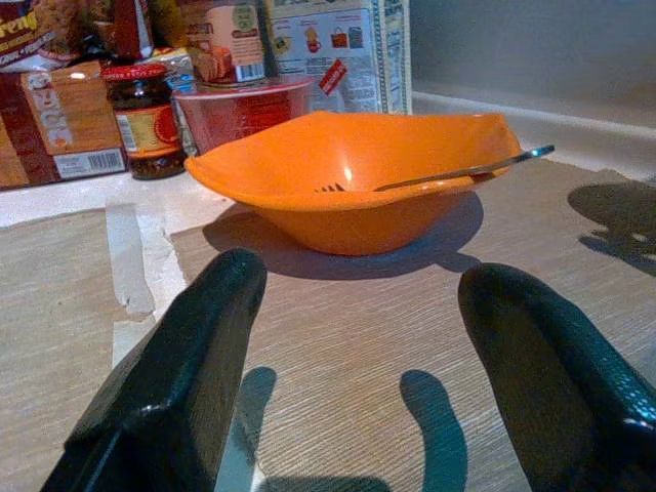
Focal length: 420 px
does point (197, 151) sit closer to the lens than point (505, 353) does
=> no
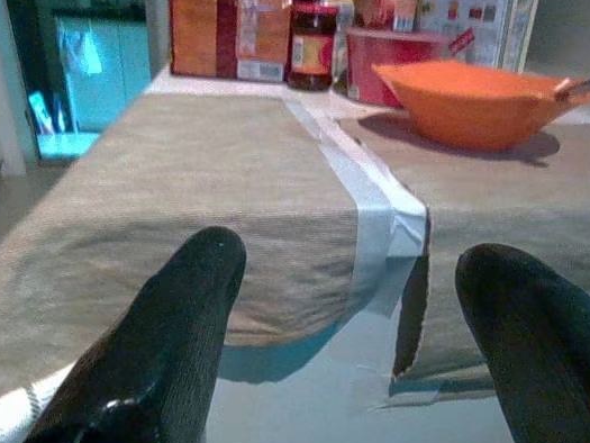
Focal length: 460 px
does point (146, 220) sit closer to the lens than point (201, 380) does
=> no
